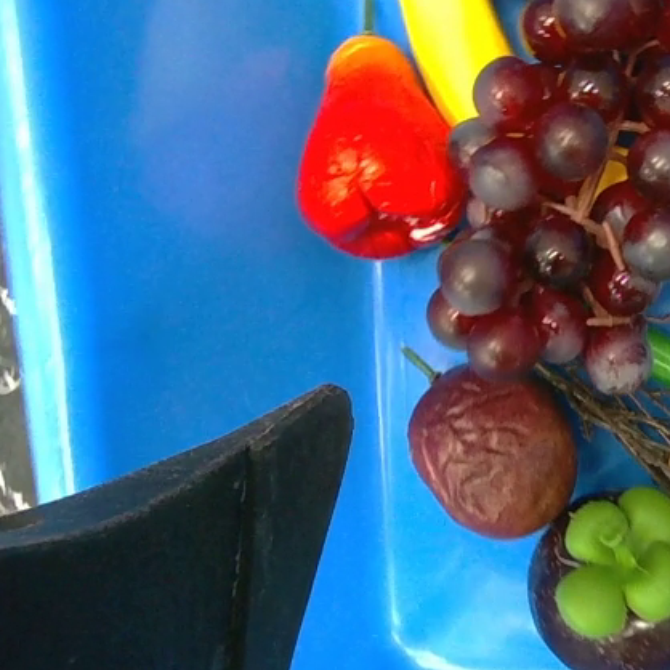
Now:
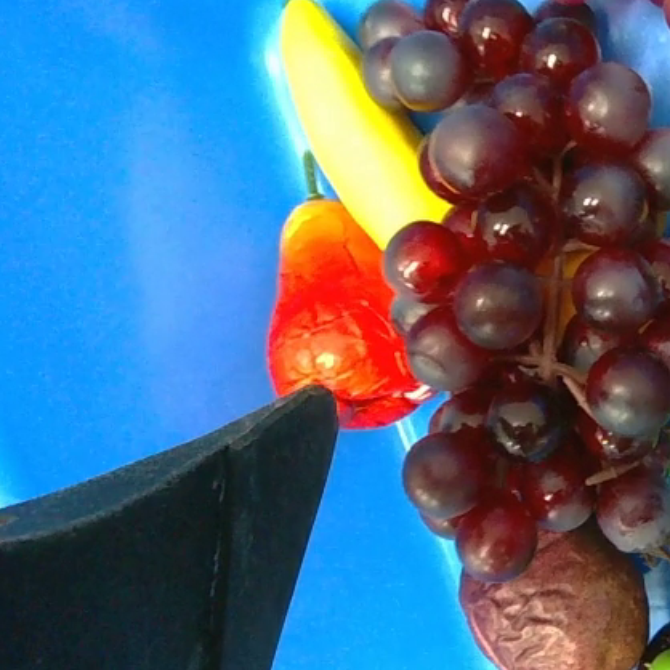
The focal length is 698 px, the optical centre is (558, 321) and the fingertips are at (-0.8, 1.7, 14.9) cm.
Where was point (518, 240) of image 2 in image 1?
[598, 99]
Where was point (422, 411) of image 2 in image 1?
[419, 252]
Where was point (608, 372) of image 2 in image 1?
[649, 220]
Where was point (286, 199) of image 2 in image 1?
[340, 27]
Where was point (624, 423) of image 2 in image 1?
[649, 266]
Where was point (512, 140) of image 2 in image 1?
[624, 12]
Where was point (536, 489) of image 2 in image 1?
[545, 315]
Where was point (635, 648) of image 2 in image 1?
[563, 499]
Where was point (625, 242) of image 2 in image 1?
out of view
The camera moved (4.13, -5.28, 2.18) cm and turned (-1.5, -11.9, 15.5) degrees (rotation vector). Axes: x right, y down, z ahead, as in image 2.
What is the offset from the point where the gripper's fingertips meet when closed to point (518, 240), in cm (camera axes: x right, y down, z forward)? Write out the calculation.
In image 1: (598, 99)
Lens distortion: small
With the camera's turn undone = (598, 99) rotated by (1.5, 11.9, -15.5) degrees = (680, 50)
Shift in y = 50 - 240 = -190 px
Pixels from centre = 50 - 321 = -271 px
Depth = (focal length * move down - pixels from centre * move ahead) / shift = (698 * (-5.28) - (-271) * 2.18) / (-190) = (-3685.44 - (-590.78)) / (-190) = -3094.66 / (-190) = 16.3 cm
Right of the camera = (x - centre x) * depth / focal length = (518 - 558) * 16.3 / 698 = -0.9 cm
Down from the camera = (y - centre y) * depth / focal length = (240 - 321) * 16.3 / 698 = -1.9 cm
Offset = (right, down, depth) - fingertips = (-0.9, -1.9, 16.3) - (-0.8, 1.7, 14.9) = (-0.1, -3.6, 1.4) cm
Would closing now pinch that exact spot? no
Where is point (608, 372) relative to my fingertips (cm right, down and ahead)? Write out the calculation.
In image 1: (649, 220)
Lens distortion: small
With the camera's turn undone = (649, 220) rotated by (1.5, 11.9, -15.5) degrees = (766, 154)
Shift in y = 154 - 372 = -218 px
Pixels from centre = 154 - 321 = -167 px
Depth = (focal length * move down - pixels from centre * move ahead) / shift = (698 * (-5.28) - (-167) * 2.18) / (-218) = (-3685.44 - (-364.06)) / (-218) = -3321.38 / (-218) = 15.2 cm
Right of the camera = (x - centre x) * depth / focal length = (608 - 558) * 15.2 / 698 = 1.1 cm
Down from the camera = (y - centre y) * depth / focal length = (372 - 321) * 15.2 / 698 = 1.1 cm
Offset = (right, down, depth) - fingertips = (1.1, 1.1, 15.2) - (-0.8, 1.7, 14.9) = (1.9, -0.6, 0.3) cm
Would closing now pinch that exact spot? maybe
